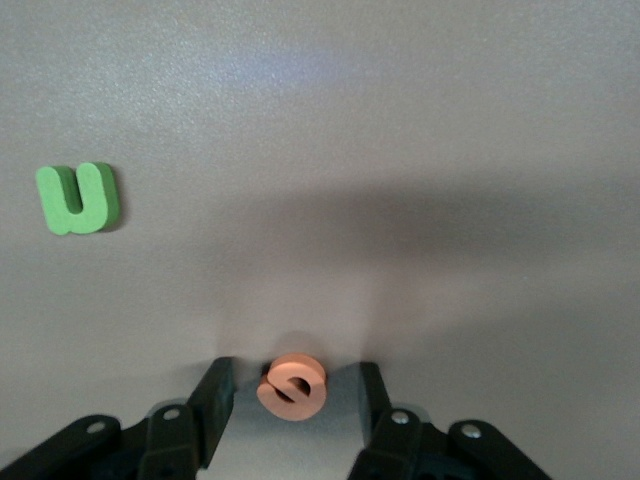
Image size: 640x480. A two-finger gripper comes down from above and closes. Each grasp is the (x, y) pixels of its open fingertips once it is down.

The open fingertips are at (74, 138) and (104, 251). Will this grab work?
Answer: Yes

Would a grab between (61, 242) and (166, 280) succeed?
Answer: No

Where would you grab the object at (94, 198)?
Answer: [[24, 205], [145, 188]]

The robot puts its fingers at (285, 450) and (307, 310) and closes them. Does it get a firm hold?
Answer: Yes

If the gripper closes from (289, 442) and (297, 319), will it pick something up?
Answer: Yes

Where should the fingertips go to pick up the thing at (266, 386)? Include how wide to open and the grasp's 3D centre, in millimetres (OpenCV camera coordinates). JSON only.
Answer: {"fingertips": [[248, 419], [344, 347]], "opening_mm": 51, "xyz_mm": [-11, 57, 154]}

